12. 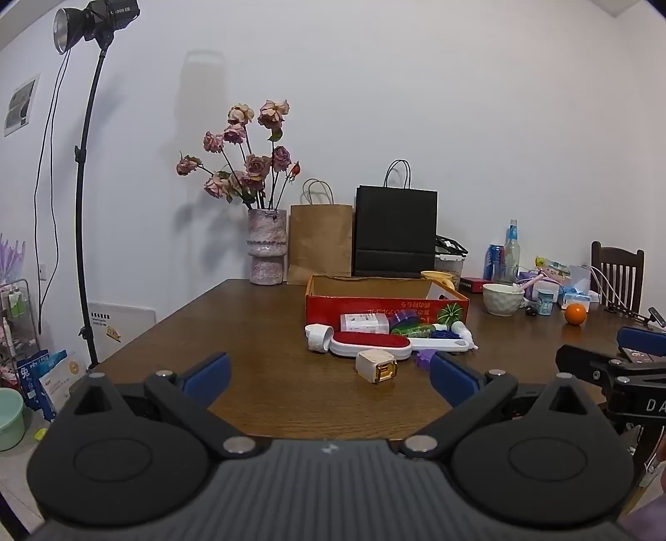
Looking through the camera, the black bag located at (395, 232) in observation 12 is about 37.0 inches away.
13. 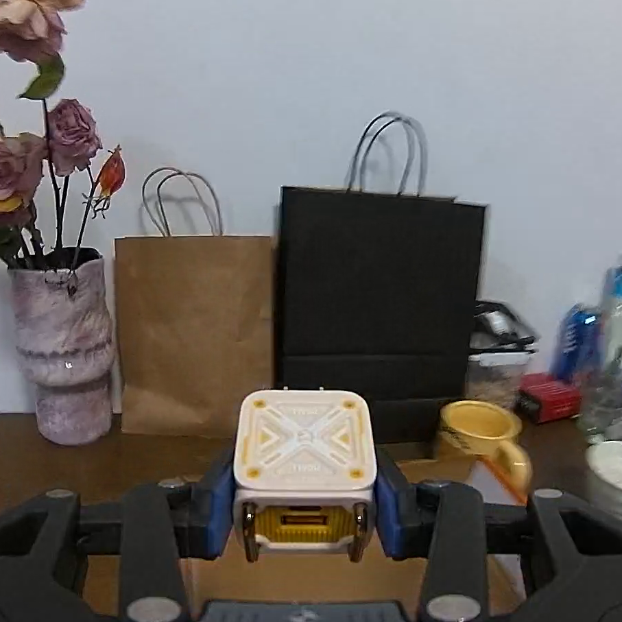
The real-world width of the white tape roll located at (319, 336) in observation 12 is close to 1.6 inches.
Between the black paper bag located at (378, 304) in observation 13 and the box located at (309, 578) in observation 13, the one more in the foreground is the box.
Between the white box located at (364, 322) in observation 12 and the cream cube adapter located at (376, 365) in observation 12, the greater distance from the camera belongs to the white box.
